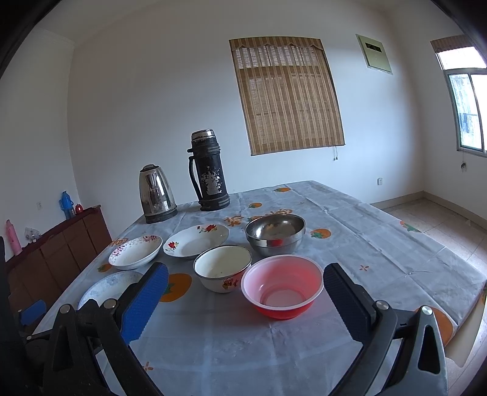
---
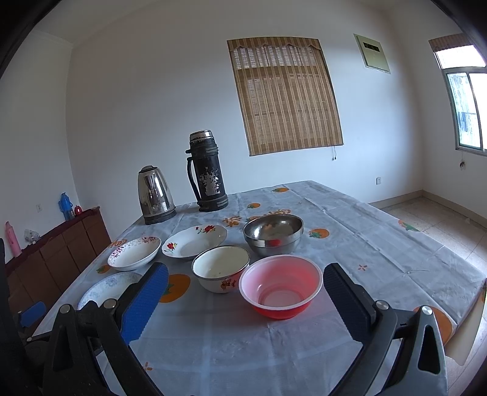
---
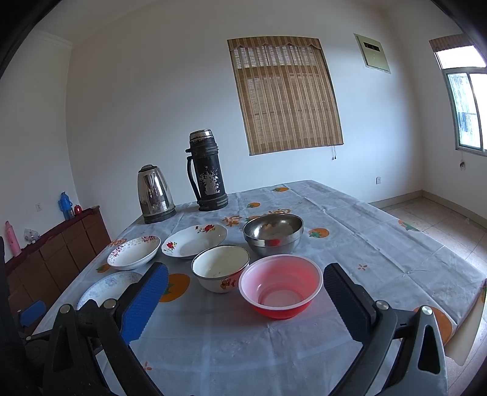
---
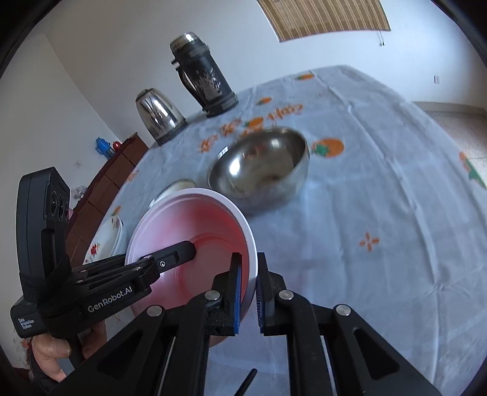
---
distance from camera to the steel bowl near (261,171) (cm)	26
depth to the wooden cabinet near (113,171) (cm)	184
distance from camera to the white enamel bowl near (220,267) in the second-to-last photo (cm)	36
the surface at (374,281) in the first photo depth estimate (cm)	24
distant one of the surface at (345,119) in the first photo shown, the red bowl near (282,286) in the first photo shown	surface at (345,119) in the first photo shown
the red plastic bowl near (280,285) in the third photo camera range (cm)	29
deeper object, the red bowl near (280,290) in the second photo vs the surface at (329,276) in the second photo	red bowl near (280,290) in the second photo
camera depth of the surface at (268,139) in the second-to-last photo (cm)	198
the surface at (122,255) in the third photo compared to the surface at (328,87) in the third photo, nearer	surface at (122,255) in the third photo
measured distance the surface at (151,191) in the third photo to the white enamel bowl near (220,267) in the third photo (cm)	54
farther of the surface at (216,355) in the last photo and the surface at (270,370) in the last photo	surface at (216,355) in the last photo
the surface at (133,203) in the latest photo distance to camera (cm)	46
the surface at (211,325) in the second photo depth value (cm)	23
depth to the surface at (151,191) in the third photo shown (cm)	73
